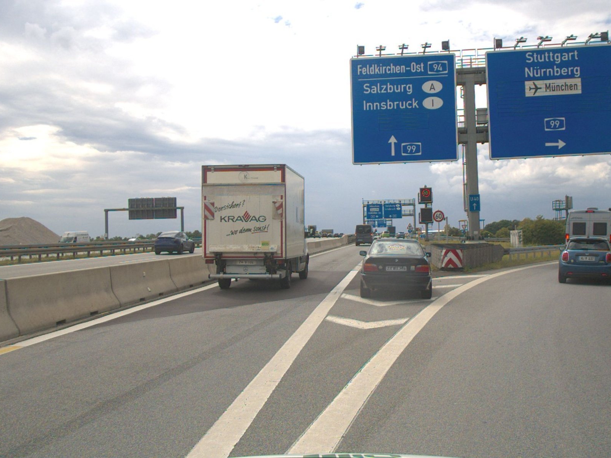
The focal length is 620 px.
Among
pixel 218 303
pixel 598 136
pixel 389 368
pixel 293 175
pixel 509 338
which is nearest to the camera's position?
pixel 389 368

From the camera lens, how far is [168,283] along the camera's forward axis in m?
15.9

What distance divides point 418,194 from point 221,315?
62927 mm

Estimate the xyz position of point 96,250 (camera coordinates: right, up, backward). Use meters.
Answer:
(-13.71, -1.37, -40.82)

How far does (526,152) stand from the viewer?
33.0m

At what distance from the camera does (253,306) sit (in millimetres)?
12739

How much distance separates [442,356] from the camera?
25.2 feet

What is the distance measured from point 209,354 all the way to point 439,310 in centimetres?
570

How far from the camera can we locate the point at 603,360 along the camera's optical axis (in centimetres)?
738

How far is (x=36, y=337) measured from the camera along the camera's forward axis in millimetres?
9325

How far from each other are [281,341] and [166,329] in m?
2.18

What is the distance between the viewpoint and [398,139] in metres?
33.7

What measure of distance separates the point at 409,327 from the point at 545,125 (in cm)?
2641

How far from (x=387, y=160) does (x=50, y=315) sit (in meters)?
25.5

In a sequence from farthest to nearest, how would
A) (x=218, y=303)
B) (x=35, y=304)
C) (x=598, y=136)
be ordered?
(x=598, y=136) > (x=218, y=303) > (x=35, y=304)

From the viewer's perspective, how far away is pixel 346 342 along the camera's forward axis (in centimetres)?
862

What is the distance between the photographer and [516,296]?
584 inches

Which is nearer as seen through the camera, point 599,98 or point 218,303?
point 218,303

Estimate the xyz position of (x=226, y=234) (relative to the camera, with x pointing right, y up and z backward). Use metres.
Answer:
(-1.94, -0.12, -15.16)

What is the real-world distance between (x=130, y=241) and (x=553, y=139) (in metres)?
35.9

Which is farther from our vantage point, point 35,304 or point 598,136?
point 598,136

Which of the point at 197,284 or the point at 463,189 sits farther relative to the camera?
the point at 463,189

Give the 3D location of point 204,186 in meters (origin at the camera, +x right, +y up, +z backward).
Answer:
(-2.44, 0.99, -15.05)
